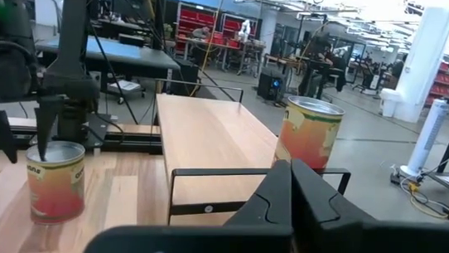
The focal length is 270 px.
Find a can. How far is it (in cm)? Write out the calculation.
Location: (55, 175)
Opposite edges: (55, 141), (55, 223)
Size in pixels = 223 - 141 = 82 px
Physical size ~ 11.9 cm
Distance from the camera = focal length * physical size / size in pixels = 270 * 11.9 / 82 = 39.2 cm
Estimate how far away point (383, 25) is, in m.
5.150
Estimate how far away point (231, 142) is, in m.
0.420
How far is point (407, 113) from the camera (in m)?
4.774
